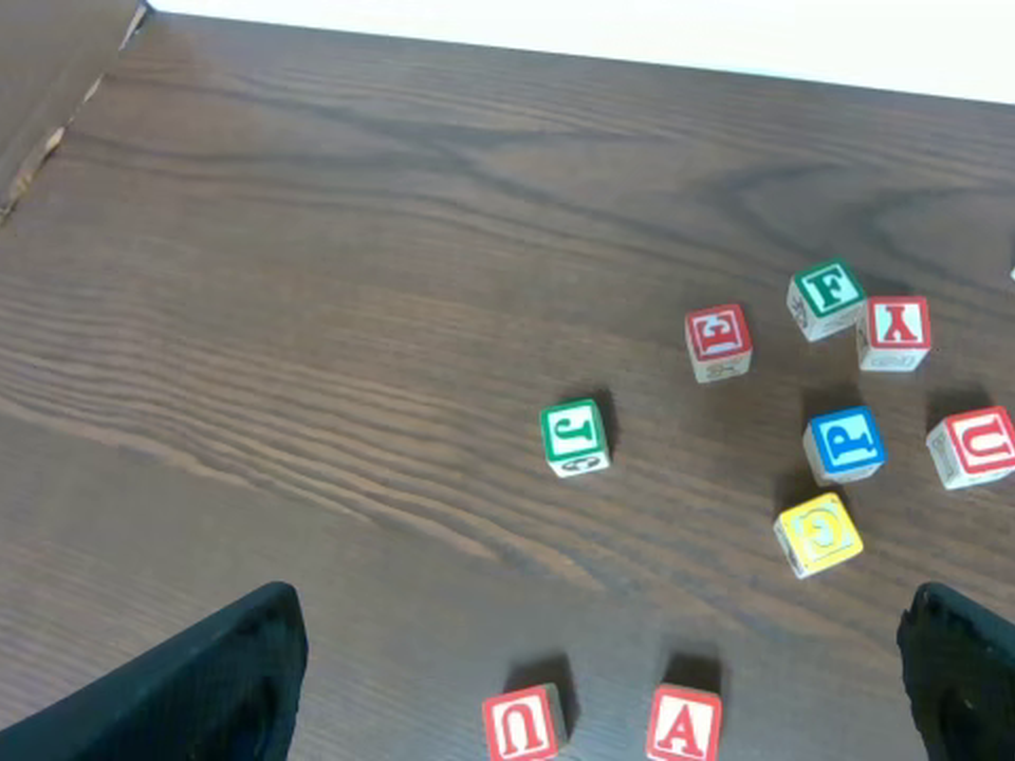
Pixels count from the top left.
### To push the yellow-topped cube @ (815,529) off the farther of the photo's left and right edges, which side of it do I poke, right or left?
right

### Relative to the yellow-topped cube @ (815,529), is the camera's pointing error a rightward one?
no

